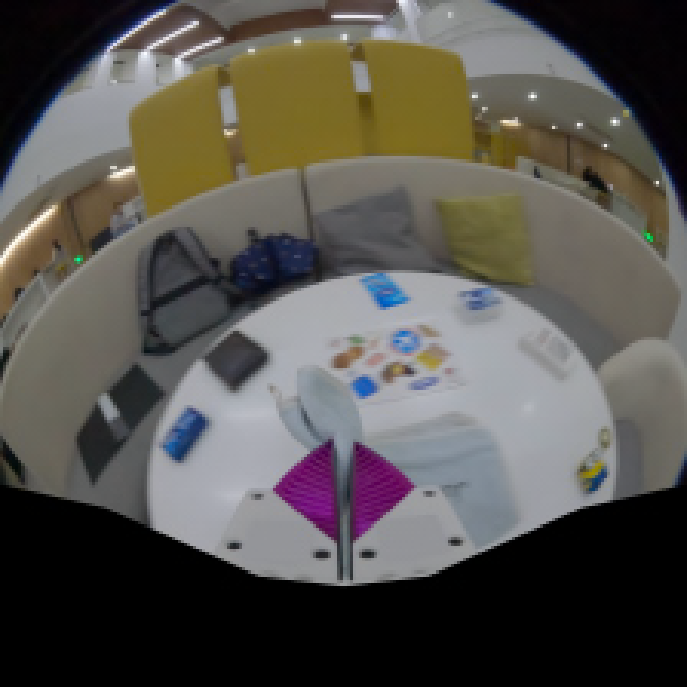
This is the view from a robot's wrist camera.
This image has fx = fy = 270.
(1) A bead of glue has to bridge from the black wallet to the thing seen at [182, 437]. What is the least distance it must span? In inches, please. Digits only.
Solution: 2.8
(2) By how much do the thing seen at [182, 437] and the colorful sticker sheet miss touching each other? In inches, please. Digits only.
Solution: 8.7
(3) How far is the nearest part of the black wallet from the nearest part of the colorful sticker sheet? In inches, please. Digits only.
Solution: 4.1
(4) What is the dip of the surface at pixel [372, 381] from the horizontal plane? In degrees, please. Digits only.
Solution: 2
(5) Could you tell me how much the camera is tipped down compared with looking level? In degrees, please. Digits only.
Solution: 44
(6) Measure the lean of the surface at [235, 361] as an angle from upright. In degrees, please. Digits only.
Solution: 87
